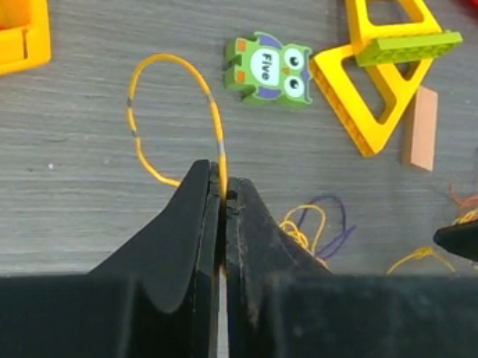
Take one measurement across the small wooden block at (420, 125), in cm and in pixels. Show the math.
Actual span ≈ 7.4 cm
Endpoints: (417, 167), (424, 87)
Span in pixels = √((424 − 417)² + (167 − 87)²) = 80 px
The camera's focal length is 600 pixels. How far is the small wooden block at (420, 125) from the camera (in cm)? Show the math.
Depth = focal length × actual span / span in pixels = 600 × 7.4 / 80 = 55.5 cm
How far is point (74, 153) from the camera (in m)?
0.398
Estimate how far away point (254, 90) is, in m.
0.454
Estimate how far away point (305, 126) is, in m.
0.488
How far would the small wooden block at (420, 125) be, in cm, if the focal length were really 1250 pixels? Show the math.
Depth = focal length × actual span / span in pixels = 1250 × 7.4 / 80 = 115.6 cm
